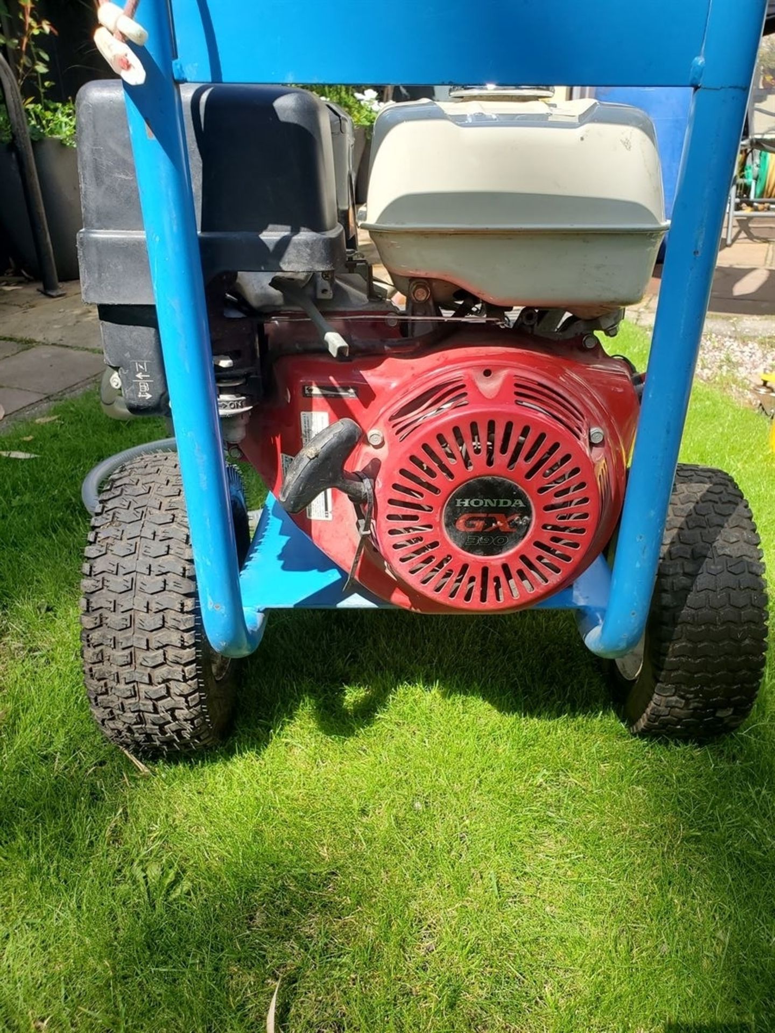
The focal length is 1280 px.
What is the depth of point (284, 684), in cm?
156.9
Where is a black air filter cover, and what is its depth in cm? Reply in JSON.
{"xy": [229, 183], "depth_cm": 113.4}
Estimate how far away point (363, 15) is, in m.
1.020
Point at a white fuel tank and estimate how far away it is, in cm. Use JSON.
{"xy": [518, 198], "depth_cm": 112.1}
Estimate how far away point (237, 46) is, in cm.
103.1
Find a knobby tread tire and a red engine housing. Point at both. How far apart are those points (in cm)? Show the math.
Knobby tread tire: pixel (151, 616), depth ≈ 136.4 cm
Red engine housing: pixel (462, 464), depth ≈ 118.6 cm
Difference across the image ≈ 35.5 cm
Depth difference = 136.4 - 118.6 = 17.8 cm
Straight-line distance = √(difference across the image² + depth difference²) = √(35.5² + 17.8²) = 39.7 cm
